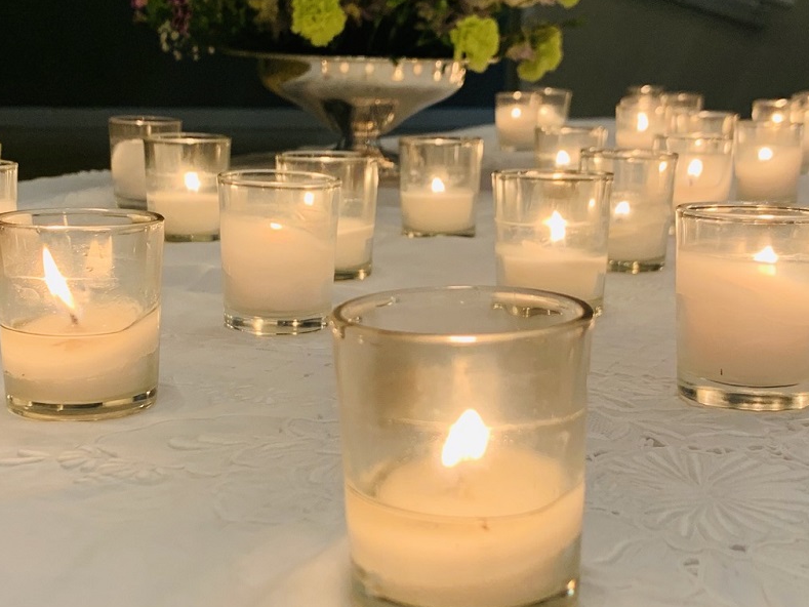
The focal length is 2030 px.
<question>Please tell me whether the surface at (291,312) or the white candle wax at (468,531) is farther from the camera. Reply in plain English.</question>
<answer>Of the surface at (291,312) and the white candle wax at (468,531), the more remote from the camera is the surface at (291,312).</answer>
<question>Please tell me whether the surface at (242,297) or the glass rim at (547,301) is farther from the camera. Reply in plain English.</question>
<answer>Of the surface at (242,297) and the glass rim at (547,301), the more remote from the camera is the surface at (242,297).</answer>
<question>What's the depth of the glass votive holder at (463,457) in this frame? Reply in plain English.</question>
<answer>Relative to the camera, the glass votive holder at (463,457) sits at a depth of 39.8 cm.</answer>
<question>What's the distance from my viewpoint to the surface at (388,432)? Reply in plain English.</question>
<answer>The estimated depth of the surface at (388,432) from the camera is 39.9 cm.</answer>
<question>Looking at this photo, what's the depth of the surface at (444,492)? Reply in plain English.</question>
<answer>The surface at (444,492) lies at roughly 39.5 cm from the camera.</answer>
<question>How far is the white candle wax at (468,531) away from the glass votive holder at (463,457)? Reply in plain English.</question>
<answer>Measured in 3D, the distance from the white candle wax at (468,531) to the glass votive holder at (463,457) is 1.8 cm.</answer>
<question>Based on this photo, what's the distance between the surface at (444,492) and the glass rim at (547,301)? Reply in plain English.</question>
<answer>The estimated distance from the glass rim at (547,301) to the surface at (444,492) is 5.8 cm.</answer>
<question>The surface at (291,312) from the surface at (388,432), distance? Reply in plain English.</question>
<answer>The direct distance between the surface at (291,312) and the surface at (388,432) works out to 23.7 cm.</answer>
